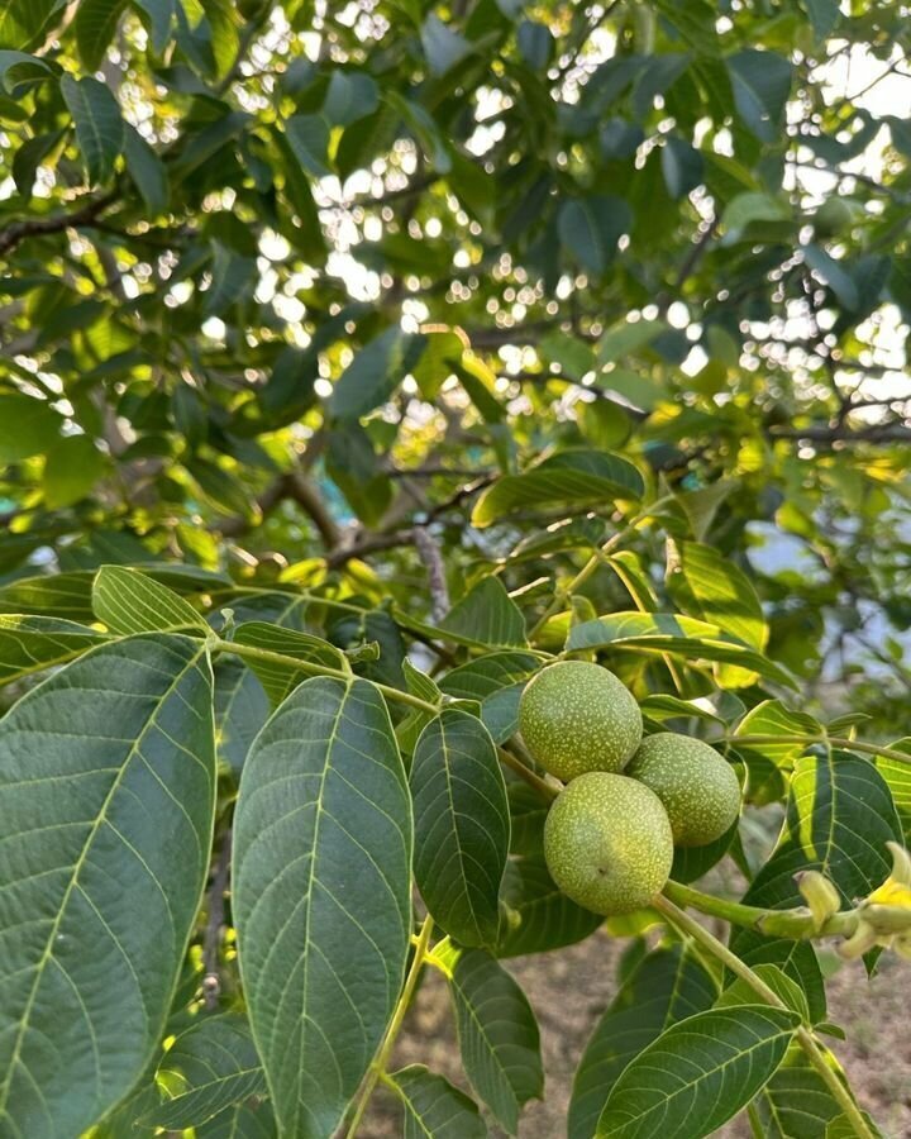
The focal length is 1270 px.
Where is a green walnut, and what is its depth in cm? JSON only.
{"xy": [609, 843], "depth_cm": 39.4}
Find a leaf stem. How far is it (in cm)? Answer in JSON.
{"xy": [384, 689], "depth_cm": 40.7}
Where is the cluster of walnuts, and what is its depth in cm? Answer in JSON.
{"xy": [610, 802], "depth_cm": 40.5}
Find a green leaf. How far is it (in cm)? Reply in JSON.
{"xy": [461, 825], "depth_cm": 40.4}
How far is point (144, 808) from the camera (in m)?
0.34
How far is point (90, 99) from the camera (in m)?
0.56
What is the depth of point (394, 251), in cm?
79.1
